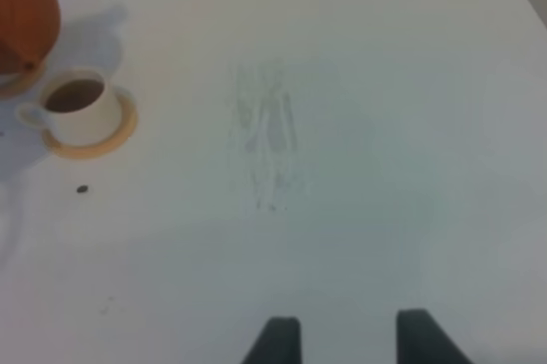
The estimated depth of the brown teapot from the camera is forty-three centimetres.
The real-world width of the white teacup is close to six centimetres.
